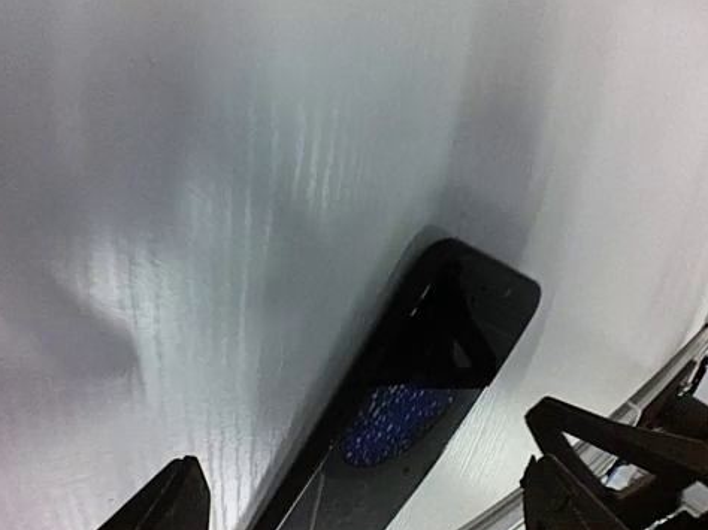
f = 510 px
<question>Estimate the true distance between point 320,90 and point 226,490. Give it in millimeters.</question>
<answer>119</answer>
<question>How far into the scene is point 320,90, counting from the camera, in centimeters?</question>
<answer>10.3</answer>
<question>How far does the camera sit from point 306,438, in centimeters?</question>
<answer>15.5</answer>
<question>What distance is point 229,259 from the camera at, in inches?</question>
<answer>4.3</answer>
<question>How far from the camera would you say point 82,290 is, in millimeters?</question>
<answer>91</answer>
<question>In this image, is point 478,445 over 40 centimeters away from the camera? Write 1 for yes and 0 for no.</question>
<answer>0</answer>
